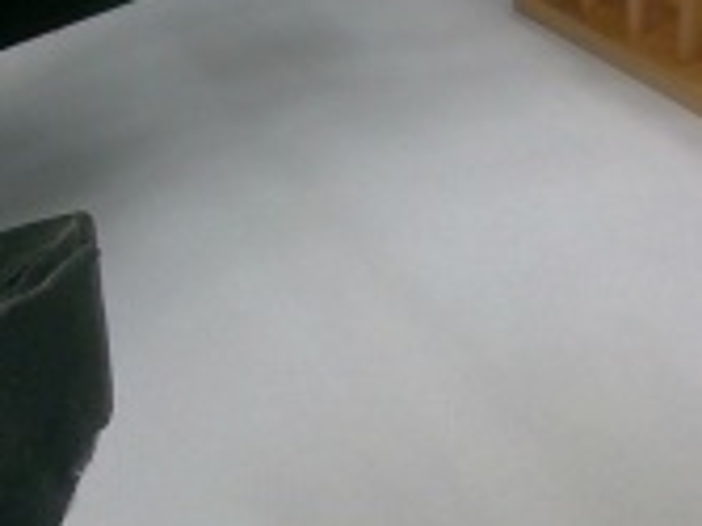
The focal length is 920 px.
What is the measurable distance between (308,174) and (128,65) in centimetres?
14.0

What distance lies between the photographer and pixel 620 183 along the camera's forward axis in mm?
358

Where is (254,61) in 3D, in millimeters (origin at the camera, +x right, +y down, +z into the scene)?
(-47, -101, 458)

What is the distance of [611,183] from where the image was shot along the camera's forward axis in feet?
1.177

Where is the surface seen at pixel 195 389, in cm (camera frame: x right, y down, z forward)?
(-5.2, 4.2, 32.5)

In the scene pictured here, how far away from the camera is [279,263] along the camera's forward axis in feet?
1.181

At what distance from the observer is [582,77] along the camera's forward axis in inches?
16.06

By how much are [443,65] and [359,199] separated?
3.78 inches

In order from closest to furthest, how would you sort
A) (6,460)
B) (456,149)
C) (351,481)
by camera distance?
(6,460), (351,481), (456,149)

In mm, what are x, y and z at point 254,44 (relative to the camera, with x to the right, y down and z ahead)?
(-48, -112, 468)

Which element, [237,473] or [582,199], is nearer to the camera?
[237,473]

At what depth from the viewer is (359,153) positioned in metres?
0.397

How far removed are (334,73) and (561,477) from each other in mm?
237

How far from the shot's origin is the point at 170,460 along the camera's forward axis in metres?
0.308

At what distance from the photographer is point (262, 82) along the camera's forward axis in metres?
0.444

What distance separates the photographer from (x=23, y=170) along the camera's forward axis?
1.402 ft

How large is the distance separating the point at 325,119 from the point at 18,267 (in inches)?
13.58

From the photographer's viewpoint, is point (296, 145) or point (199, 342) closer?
point (199, 342)

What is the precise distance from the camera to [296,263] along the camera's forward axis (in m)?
0.358

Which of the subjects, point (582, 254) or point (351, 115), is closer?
point (582, 254)

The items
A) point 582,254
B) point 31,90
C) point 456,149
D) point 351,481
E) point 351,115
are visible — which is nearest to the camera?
point 351,481

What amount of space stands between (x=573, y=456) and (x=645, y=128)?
0.162 m

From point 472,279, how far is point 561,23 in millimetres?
158
